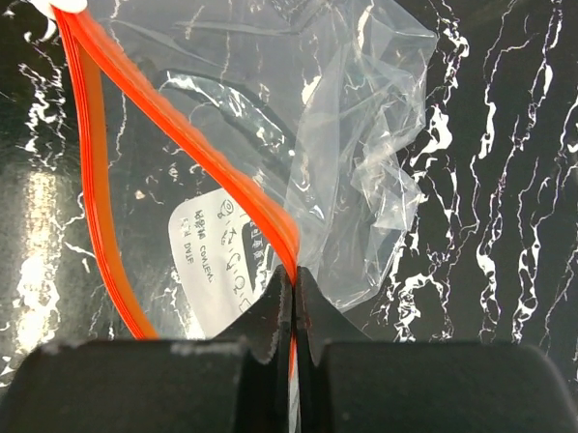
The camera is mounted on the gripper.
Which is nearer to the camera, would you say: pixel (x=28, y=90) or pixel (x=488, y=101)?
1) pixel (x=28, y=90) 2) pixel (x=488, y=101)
1) pixel (x=28, y=90)
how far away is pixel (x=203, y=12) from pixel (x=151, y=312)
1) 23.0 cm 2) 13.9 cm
1) 23.0 cm
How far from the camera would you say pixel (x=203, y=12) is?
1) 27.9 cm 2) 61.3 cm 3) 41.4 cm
1) 27.9 cm
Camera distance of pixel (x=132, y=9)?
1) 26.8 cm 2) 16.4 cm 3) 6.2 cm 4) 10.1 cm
1) 26.8 cm
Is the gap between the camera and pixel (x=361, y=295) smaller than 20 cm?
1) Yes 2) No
2) No
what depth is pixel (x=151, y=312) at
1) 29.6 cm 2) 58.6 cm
1) 29.6 cm
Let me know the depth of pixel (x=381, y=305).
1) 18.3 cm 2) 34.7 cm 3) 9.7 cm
2) 34.7 cm
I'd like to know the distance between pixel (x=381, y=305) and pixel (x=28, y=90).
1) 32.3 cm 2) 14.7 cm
1) 32.3 cm
